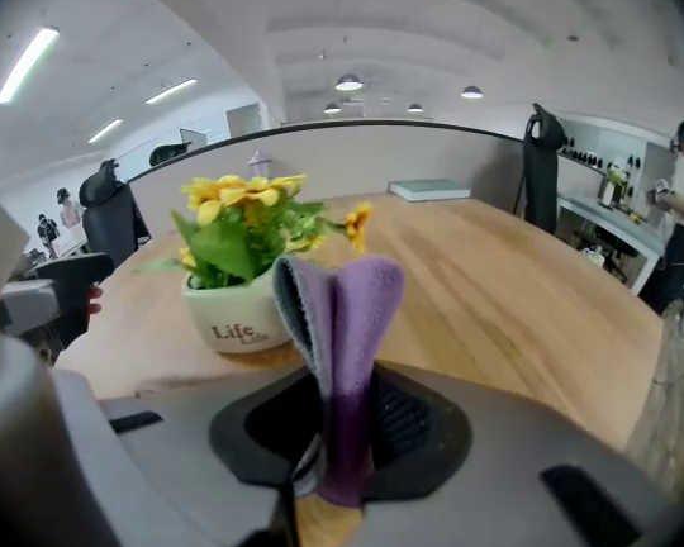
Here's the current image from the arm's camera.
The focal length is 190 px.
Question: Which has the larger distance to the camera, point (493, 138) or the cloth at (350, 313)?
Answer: point (493, 138)

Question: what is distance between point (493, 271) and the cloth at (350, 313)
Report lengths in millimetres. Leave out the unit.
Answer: 274

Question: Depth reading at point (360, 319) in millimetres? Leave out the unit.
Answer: 90

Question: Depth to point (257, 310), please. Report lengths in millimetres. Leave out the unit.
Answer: 155

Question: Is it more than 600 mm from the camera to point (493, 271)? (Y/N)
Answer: N

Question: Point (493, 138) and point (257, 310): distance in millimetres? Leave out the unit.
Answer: 1059

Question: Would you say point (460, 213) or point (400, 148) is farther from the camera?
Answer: point (400, 148)

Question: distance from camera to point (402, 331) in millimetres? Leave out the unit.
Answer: 186

